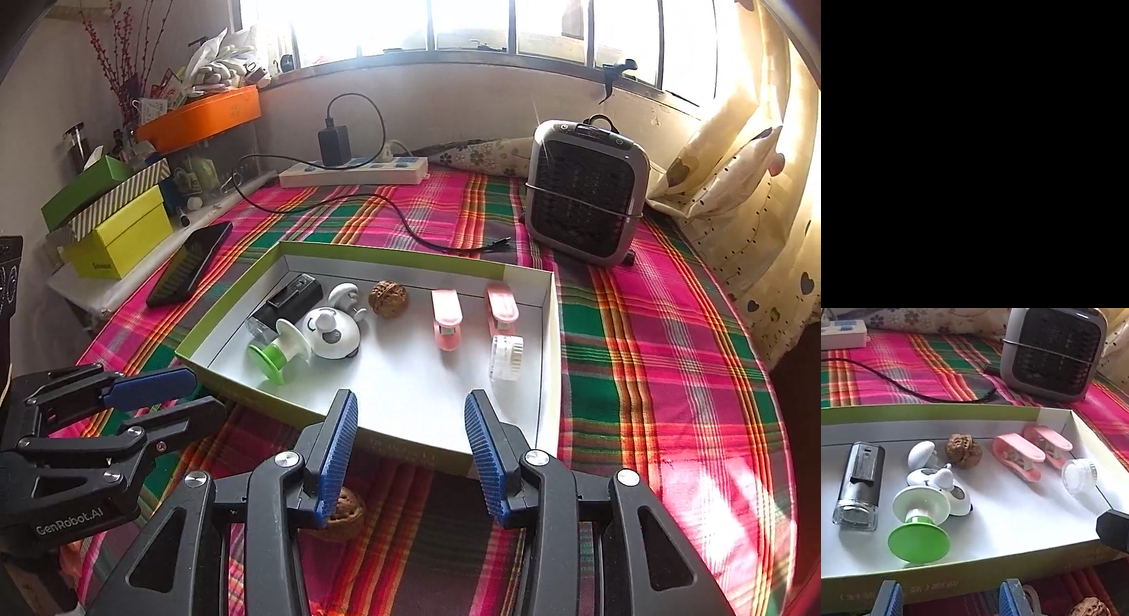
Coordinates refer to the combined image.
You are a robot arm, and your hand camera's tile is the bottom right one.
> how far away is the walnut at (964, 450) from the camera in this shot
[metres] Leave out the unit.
0.235
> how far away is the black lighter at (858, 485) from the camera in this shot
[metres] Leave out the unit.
0.189
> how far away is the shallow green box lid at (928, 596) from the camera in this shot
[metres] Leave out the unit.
0.163
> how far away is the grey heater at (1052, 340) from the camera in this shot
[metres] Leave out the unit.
0.326
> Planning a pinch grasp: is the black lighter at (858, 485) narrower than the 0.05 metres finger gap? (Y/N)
Y
